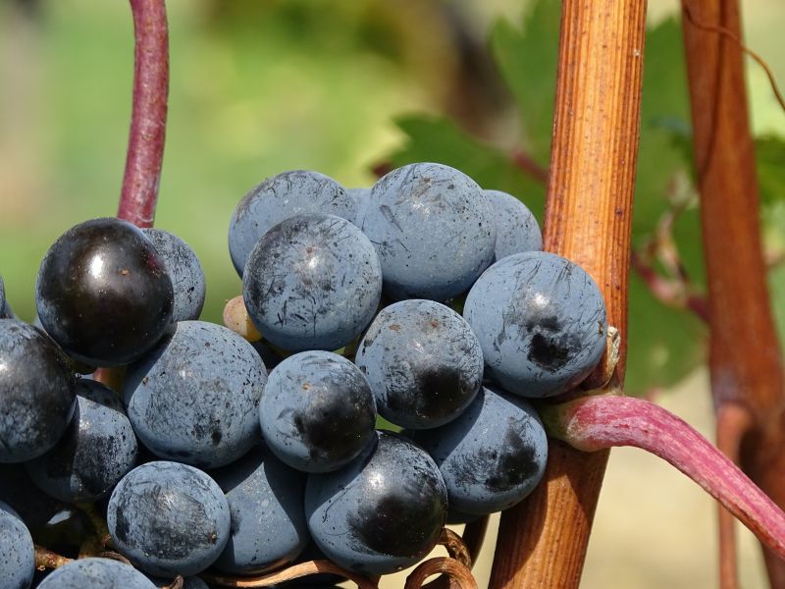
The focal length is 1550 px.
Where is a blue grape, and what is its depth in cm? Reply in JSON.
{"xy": [104, 292], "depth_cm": 14.8}
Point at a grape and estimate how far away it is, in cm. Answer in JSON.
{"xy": [538, 323], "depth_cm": 15.9}
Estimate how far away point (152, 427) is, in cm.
15.3
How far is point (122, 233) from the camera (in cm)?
15.0
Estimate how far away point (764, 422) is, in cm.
23.1
